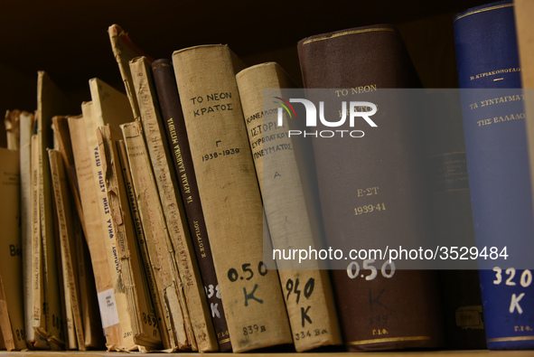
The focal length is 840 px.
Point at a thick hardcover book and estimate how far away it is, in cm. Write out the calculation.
Pixel: (374, 190)
Edge pixels: (352, 30), (393, 347)
Apparent span = sqrt((393 - 352)**2 + (347 - 30)**2) = 320 px
Actual span ~ 23.8 cm
Depth = focal length * actual span / apparent span = 840 * 23.8 / 320 = 62.5 cm
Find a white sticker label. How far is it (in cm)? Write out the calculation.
Pixel: (107, 308)
Edge pixels: (106, 290), (109, 325)
Apparent span = sqrt((109 - 106)**2 + (325 - 290)**2) = 35 px
Actual span ~ 3.1 cm
Depth = focal length * actual span / apparent span = 840 * 3.1 / 35 = 74.4 cm
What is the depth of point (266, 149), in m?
0.65
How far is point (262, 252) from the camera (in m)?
0.64
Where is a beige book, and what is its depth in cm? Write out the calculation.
Pixel: (229, 197)
Edge pixels: (200, 48), (262, 346)
Apparent span = sqrt((262 - 200)**2 + (346 - 48)**2) = 304 px
Actual span ~ 23.6 cm
Depth = focal length * actual span / apparent span = 840 * 23.6 / 304 = 65.2 cm
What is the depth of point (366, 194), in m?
0.62
